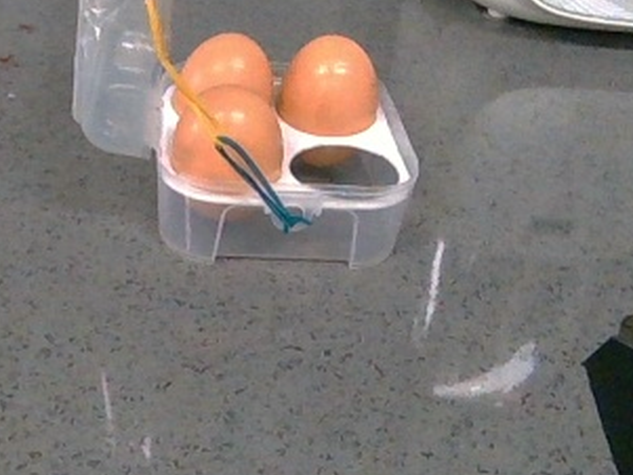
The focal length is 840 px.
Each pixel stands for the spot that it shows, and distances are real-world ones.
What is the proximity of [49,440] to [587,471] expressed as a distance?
16.4cm

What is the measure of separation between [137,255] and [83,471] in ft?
0.336

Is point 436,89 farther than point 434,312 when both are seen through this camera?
Yes

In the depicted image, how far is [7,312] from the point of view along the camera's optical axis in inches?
11.34

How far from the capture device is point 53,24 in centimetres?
48.7

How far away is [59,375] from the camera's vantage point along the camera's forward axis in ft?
0.885

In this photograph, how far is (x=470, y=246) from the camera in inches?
14.31

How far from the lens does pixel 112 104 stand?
292 mm

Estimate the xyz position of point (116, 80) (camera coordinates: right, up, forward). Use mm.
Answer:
(-70, 55, 288)

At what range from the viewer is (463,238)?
0.367m

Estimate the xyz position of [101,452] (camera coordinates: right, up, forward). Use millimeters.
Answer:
(-64, -64, 249)

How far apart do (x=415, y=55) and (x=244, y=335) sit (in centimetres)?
27.1

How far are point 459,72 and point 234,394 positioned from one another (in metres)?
0.290

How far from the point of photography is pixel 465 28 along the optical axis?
556 millimetres

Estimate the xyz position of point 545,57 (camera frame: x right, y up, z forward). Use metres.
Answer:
(0.138, 0.110, 0.533)

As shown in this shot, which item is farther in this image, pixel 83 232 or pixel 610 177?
pixel 610 177

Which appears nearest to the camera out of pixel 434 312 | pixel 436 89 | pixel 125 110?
pixel 125 110

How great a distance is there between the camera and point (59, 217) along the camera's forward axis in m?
0.335

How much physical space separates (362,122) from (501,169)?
92mm

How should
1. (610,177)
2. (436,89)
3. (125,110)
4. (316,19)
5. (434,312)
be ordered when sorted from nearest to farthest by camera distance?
(125,110) < (434,312) < (610,177) < (436,89) < (316,19)

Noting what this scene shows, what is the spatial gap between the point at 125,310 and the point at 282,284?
61 mm

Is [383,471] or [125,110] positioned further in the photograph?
[125,110]

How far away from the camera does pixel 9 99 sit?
40.7 cm
